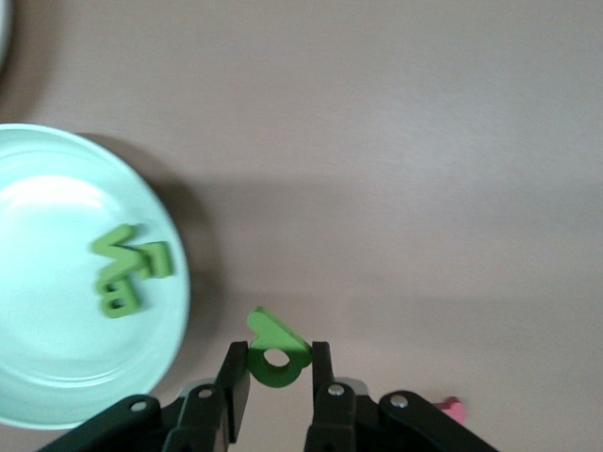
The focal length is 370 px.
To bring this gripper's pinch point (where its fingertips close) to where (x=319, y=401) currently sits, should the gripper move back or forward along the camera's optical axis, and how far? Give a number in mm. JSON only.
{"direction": "back", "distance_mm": 53}

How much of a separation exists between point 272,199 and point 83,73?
14.6cm

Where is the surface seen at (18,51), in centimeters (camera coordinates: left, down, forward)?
(18.3, -11.3, 23.2)

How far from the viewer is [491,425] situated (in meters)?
0.256

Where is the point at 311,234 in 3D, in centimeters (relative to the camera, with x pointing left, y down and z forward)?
(-0.5, 0.4, 24.2)

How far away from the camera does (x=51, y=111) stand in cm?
23.7

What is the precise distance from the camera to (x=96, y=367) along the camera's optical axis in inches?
9.95

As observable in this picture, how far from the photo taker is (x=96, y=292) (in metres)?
0.246

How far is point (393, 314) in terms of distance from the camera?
24.8 cm

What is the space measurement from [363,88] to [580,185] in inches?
5.97

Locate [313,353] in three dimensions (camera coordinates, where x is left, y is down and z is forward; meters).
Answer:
(-0.004, 0.051, 0.146)

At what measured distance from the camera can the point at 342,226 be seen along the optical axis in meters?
0.240

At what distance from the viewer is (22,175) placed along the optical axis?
0.238m

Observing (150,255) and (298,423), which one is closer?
(150,255)

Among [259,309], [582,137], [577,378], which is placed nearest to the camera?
[259,309]

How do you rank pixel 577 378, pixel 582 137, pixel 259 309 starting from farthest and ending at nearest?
pixel 577 378
pixel 582 137
pixel 259 309

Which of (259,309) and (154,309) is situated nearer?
(259,309)

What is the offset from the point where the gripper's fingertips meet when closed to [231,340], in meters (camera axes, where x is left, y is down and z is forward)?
(0.040, 0.020, 0.092)

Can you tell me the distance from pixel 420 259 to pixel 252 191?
4.70 inches

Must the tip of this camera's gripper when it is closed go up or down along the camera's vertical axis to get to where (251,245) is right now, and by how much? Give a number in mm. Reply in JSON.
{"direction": "up", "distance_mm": 48}

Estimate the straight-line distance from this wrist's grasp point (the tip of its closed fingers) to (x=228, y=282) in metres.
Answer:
0.097

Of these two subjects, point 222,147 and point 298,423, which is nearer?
point 222,147

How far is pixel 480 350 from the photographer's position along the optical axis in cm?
24.9

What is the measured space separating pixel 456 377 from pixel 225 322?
0.542 ft

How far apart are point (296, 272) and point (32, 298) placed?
0.610ft

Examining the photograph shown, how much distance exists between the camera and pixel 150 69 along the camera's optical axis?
23.1 centimetres

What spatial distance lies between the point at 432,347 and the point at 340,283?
79mm
